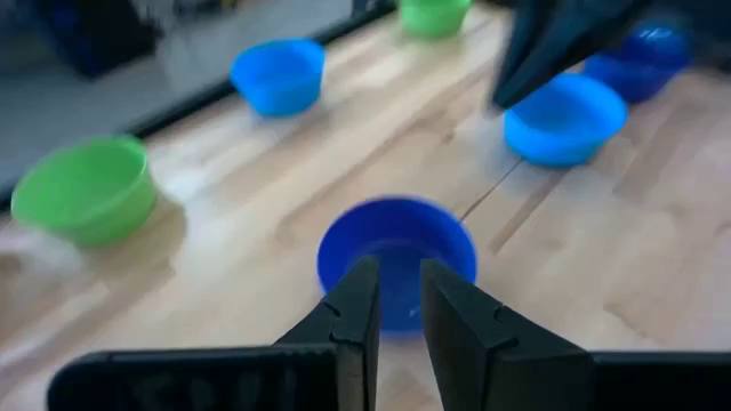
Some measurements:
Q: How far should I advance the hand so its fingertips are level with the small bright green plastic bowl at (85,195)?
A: 27.4 centimeters
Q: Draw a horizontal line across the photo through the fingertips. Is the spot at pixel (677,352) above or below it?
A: below
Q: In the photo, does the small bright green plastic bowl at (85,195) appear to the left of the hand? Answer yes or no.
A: yes
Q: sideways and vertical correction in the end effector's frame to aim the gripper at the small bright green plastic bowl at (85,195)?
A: left: 31.4 centimeters; down: 6.5 centimeters
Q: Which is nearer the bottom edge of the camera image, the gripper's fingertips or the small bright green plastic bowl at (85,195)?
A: the gripper's fingertips
